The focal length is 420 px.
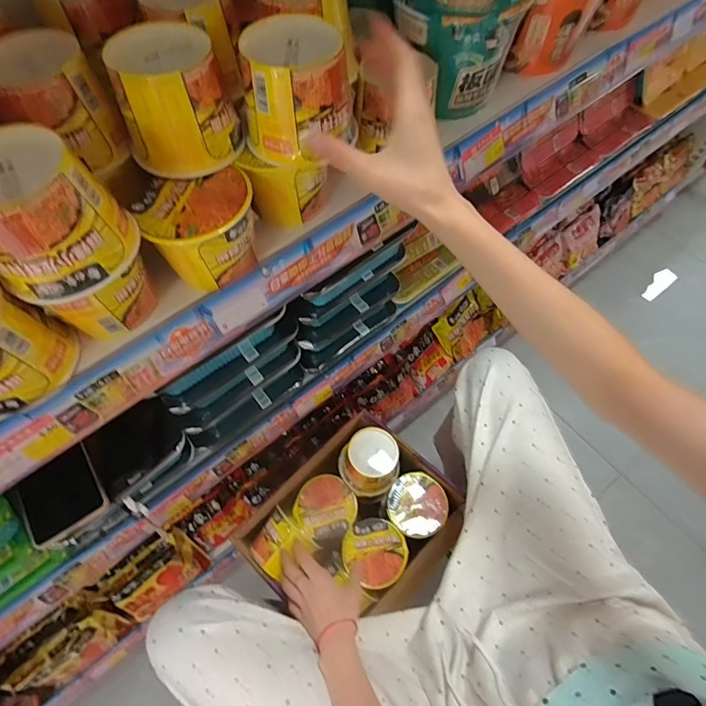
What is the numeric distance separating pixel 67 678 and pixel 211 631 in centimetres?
53.2

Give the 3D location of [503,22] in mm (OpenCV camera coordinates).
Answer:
(150, -330, 423)

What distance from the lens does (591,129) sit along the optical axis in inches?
34.36

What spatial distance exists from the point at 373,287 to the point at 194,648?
19.42 inches

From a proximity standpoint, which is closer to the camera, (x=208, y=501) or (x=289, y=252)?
(x=289, y=252)

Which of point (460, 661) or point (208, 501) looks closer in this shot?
point (460, 661)

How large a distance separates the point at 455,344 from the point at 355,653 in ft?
2.493

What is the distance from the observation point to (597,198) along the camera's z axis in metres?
1.235

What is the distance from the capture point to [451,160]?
1.599 feet

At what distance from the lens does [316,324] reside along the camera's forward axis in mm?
577

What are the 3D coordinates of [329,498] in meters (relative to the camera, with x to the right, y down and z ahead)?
(-0.039, 0.244, 0.709)

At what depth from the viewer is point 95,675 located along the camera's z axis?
0.824 m

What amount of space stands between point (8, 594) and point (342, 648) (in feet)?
1.332

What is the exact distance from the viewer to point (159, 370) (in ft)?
1.279

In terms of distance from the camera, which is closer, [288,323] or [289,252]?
[289,252]

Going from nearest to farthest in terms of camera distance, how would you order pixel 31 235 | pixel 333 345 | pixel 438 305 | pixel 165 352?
pixel 31 235 < pixel 165 352 < pixel 333 345 < pixel 438 305

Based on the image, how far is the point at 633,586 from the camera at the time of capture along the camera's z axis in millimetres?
477

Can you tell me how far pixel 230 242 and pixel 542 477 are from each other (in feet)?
1.553

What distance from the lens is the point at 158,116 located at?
1.054 feet

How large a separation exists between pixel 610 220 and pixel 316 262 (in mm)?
1213

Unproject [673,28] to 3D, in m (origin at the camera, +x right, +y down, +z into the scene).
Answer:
(0.475, -0.481, 0.627)

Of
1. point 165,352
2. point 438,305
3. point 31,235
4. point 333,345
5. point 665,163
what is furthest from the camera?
point 665,163

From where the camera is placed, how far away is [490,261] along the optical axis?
0.341m
